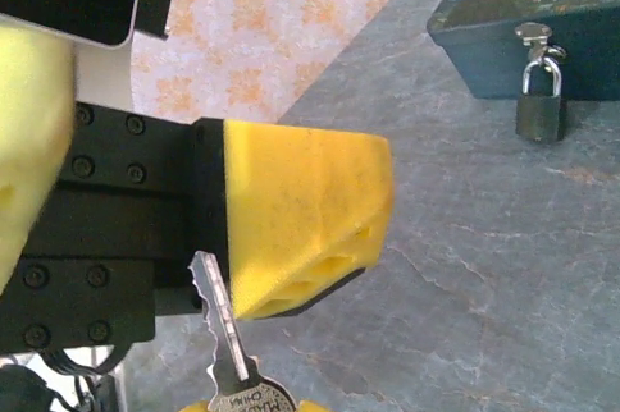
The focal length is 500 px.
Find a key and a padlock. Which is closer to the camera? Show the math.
Key: at (247, 399), depth ≈ 8.9 cm
Padlock: at (541, 114), depth ≈ 31.4 cm
Depths: 8.9 < 31.4
Closer to the camera: key
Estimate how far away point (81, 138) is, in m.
0.136
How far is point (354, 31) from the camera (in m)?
0.682
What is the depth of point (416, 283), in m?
0.337
